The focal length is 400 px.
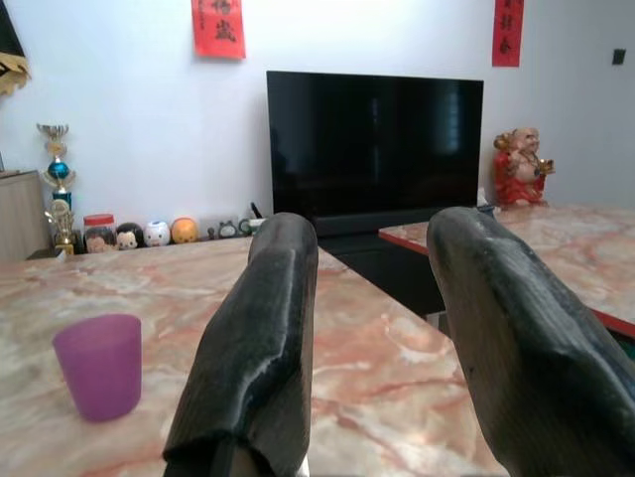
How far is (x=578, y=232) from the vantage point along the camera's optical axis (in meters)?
1.013

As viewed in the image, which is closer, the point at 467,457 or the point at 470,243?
the point at 470,243

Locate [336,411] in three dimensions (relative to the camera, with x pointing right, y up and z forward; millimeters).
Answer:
(18, -175, 383)

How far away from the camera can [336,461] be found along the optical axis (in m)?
0.324

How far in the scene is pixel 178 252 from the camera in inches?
36.83

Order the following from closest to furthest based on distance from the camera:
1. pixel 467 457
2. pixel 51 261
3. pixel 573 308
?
pixel 573 308 < pixel 467 457 < pixel 51 261

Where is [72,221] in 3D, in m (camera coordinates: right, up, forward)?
(-0.898, 0.037, 1.445)

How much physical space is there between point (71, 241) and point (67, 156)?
321mm

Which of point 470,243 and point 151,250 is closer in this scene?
point 470,243

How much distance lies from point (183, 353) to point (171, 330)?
7.4cm

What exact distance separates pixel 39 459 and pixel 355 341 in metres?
0.341

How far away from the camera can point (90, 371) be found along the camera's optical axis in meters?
0.353

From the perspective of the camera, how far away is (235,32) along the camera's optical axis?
1601 millimetres

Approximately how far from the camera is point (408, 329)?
21.23 inches

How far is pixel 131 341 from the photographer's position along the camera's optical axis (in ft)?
1.222

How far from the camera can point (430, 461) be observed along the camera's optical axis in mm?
322

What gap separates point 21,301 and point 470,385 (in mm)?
805

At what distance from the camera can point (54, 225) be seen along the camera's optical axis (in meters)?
1.410

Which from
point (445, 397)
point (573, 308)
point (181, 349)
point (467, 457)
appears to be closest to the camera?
point (573, 308)

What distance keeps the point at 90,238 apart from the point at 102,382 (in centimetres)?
122.0

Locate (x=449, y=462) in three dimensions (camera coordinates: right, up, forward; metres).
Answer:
(0.108, -0.188, 0.321)

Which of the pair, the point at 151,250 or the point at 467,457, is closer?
the point at 467,457

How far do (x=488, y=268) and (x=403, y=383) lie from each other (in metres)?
0.393
